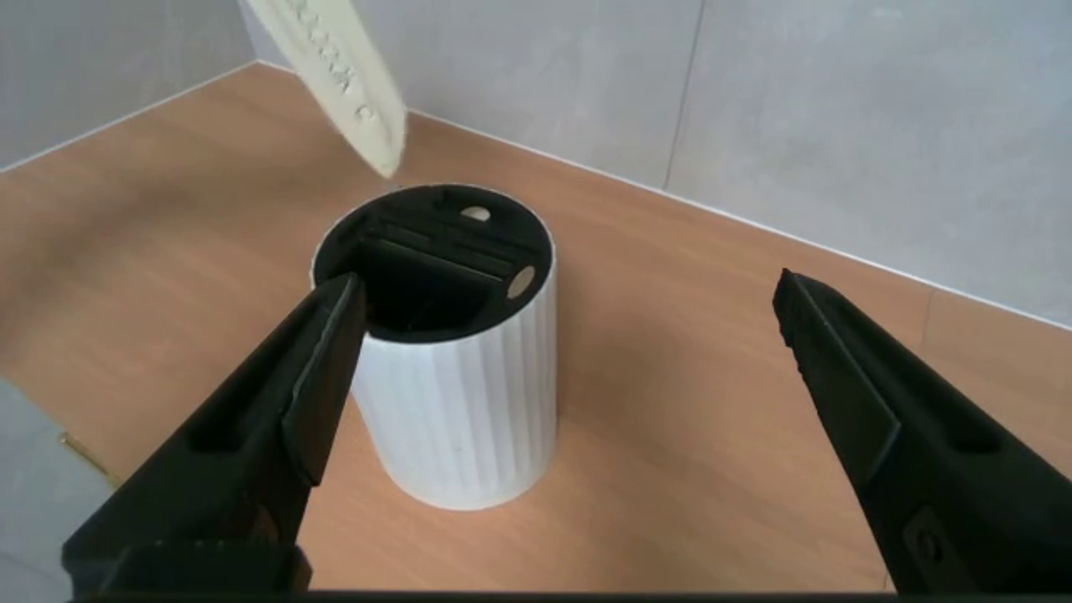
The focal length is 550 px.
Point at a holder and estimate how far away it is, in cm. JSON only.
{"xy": [456, 394], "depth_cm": 31.1}
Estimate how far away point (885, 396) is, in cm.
8.6
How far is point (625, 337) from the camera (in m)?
0.536
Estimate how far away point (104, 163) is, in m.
0.759
